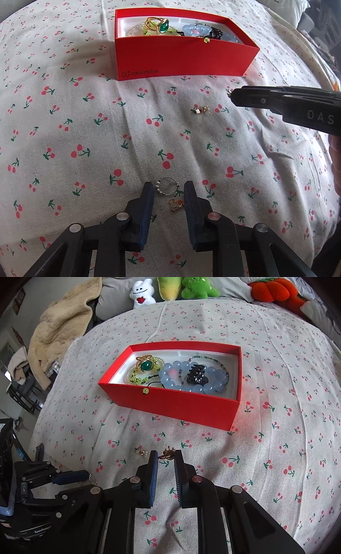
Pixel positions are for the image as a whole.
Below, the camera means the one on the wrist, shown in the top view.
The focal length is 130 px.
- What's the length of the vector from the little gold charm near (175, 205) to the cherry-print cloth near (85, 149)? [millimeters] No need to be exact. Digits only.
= 90
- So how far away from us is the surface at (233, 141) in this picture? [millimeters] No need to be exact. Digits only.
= 157
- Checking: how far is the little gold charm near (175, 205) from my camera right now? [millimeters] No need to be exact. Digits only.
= 119
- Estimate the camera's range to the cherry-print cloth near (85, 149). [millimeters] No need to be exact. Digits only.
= 124
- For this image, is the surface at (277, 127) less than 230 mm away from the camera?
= yes
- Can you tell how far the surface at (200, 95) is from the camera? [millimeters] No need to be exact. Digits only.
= 174
